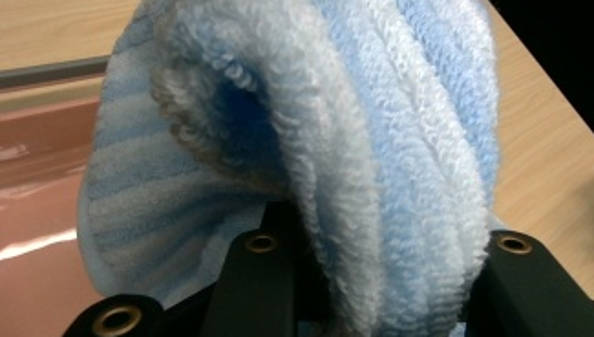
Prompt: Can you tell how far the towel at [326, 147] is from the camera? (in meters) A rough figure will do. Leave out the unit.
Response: 0.06

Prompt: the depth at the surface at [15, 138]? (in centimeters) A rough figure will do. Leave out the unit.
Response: 27

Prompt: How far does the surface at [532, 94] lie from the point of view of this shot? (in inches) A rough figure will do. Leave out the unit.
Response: 21

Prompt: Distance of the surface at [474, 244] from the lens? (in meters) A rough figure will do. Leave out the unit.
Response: 0.07

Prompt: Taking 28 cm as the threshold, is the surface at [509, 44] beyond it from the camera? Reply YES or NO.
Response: YES

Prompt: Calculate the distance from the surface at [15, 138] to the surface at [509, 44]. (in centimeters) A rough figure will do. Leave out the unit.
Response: 62

